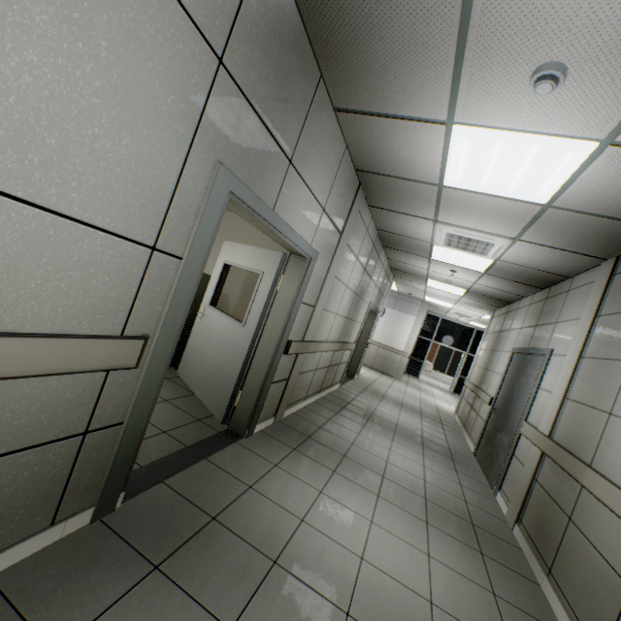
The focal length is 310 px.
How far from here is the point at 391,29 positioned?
182cm

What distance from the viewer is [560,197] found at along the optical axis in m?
2.79

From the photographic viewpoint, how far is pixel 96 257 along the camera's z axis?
1.34m

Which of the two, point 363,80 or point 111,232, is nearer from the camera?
point 111,232

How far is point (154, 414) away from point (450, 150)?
12.4 ft

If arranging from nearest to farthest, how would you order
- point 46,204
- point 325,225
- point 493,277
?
point 46,204, point 325,225, point 493,277

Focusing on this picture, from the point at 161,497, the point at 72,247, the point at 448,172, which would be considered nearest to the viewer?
the point at 72,247

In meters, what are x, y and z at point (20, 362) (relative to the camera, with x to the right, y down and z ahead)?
(-1.08, 0.19, 1.16)

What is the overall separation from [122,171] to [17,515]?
162cm

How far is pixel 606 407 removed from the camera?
9.03ft

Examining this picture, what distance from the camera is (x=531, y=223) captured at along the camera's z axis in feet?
11.3

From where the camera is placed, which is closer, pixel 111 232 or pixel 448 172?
pixel 111 232

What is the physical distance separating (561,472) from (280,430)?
2971mm

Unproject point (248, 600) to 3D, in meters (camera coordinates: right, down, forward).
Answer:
(-0.33, 1.56, 1.68)

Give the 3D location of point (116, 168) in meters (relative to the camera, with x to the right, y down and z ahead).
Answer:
(-0.80, -0.59, 1.29)

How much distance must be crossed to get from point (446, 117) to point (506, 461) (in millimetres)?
4412

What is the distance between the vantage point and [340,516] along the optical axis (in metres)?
2.65

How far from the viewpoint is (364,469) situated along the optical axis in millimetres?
3693

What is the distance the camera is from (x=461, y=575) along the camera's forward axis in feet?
8.11

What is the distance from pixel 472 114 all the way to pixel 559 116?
52cm

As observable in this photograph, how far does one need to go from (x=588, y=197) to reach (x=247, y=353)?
348 centimetres

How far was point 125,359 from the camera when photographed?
1582 mm

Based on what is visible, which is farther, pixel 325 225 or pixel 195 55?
pixel 325 225
